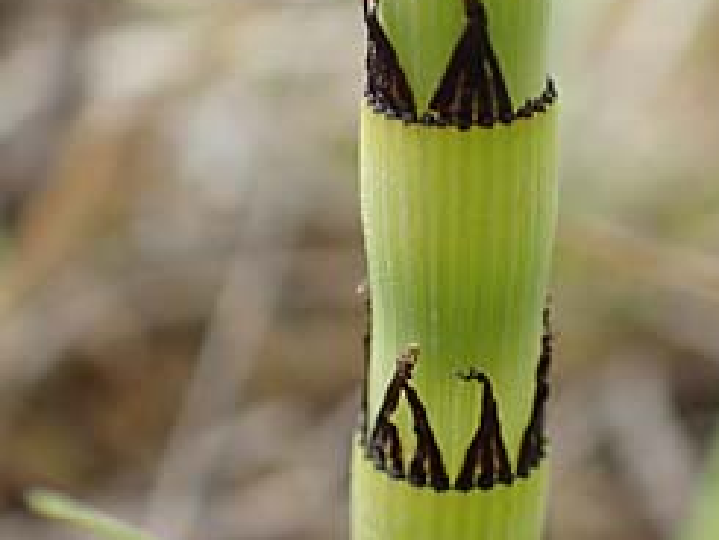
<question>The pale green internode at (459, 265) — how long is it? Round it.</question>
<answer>Measured end to end, the pale green internode at (459, 265) is approximately 1 cm.</answer>
